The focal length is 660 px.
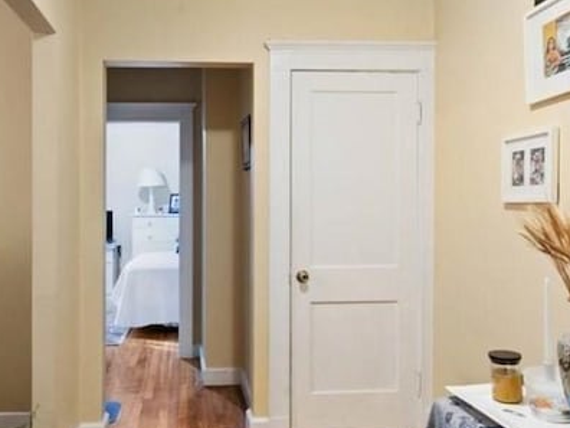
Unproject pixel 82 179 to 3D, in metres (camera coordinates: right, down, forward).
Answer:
(-1.05, -0.18, 3.44)

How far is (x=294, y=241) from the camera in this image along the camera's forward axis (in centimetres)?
353

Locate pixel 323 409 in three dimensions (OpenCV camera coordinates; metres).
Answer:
(0.21, 1.07, 3.56)

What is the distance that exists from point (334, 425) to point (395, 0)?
7.60ft

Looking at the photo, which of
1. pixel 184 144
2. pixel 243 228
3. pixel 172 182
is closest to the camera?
pixel 243 228

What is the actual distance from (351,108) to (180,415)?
6.84 ft

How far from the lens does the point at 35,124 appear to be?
2.80 meters

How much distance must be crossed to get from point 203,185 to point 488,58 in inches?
97.8

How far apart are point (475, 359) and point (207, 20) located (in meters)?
2.17

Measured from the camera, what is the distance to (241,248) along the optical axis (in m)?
4.70

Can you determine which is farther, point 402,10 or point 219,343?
point 219,343

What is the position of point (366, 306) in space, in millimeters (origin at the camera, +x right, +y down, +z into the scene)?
(443, 502, 3576)

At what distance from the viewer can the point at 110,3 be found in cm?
348

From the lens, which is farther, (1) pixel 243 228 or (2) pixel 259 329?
(1) pixel 243 228

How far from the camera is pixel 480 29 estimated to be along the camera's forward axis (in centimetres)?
300

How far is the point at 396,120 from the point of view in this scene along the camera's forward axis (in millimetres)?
3587

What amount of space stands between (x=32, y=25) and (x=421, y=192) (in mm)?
2064

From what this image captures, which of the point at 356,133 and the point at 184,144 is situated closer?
the point at 356,133

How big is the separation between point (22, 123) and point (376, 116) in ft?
6.34

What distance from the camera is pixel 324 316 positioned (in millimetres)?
3559

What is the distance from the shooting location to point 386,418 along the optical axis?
359 cm

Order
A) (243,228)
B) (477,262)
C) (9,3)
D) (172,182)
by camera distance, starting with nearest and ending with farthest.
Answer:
1. (9,3)
2. (477,262)
3. (243,228)
4. (172,182)

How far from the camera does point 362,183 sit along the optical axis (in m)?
3.57
